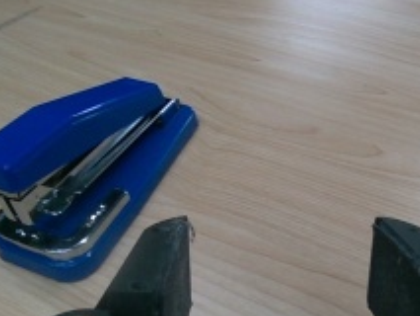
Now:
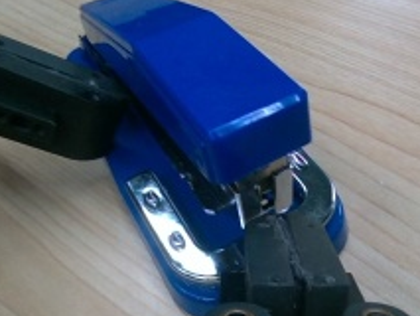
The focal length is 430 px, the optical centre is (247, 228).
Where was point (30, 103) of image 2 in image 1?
moved
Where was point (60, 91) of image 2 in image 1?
moved
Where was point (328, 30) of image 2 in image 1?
[306, 209]
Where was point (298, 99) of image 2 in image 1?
moved
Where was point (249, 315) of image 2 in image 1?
on the gripper
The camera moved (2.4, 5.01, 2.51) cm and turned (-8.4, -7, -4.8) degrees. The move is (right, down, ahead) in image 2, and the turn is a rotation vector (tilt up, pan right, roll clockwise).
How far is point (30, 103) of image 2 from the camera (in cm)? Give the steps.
Match in image 1: it moved, so can't triangulate
Estimated depth ≈ 12.3 cm
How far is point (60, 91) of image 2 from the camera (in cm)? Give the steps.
Match in image 1: it moved, so can't triangulate
Estimated depth ≈ 12.1 cm
